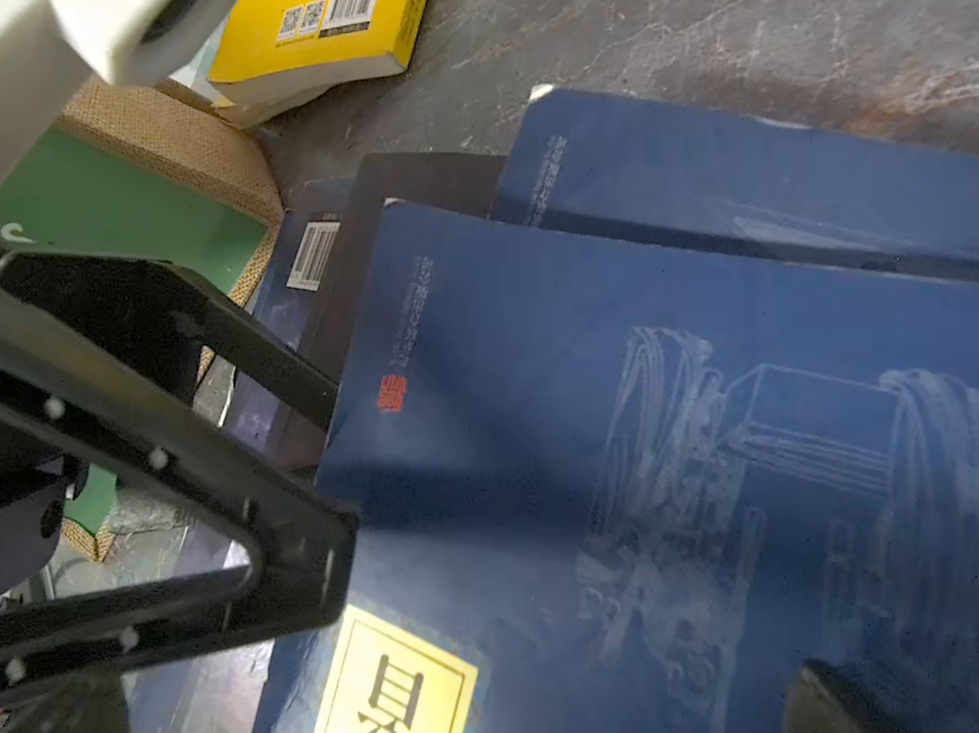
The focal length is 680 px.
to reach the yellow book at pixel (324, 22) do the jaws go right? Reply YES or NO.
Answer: NO
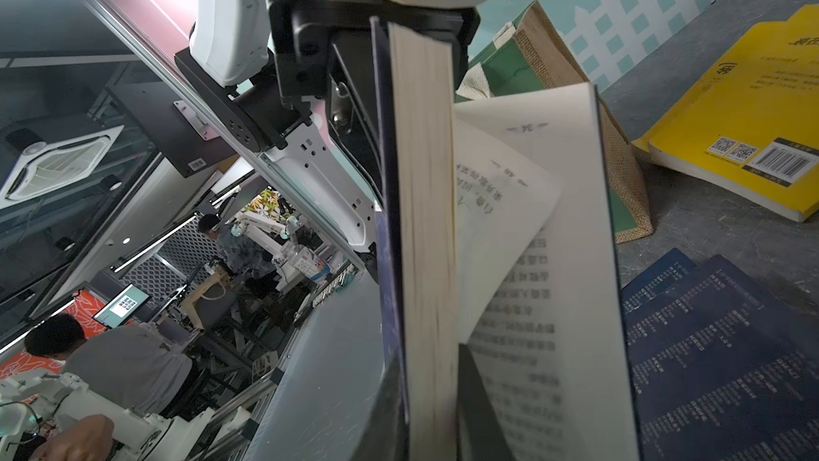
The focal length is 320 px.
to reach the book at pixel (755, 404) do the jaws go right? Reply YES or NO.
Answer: YES
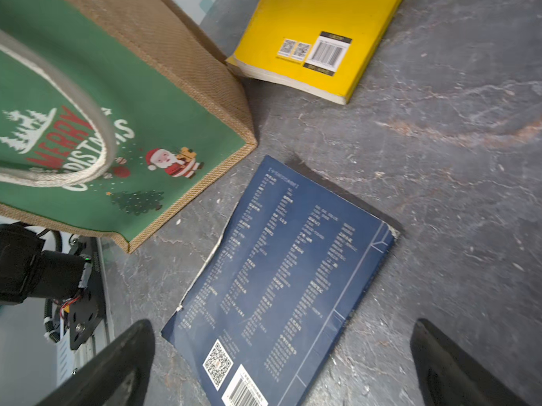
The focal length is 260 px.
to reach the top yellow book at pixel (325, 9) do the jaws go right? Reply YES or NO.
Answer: YES
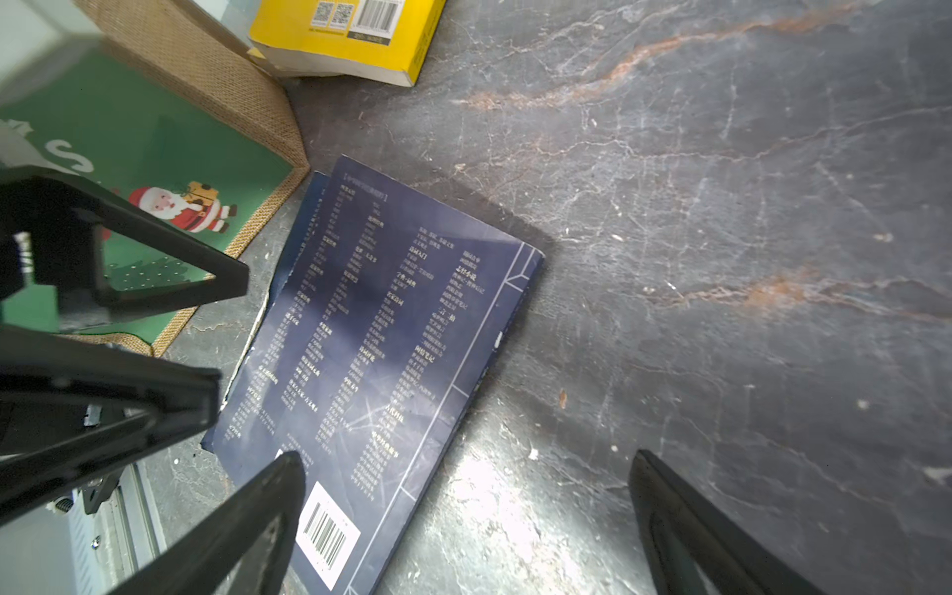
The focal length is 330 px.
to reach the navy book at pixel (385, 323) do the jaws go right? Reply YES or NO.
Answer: NO
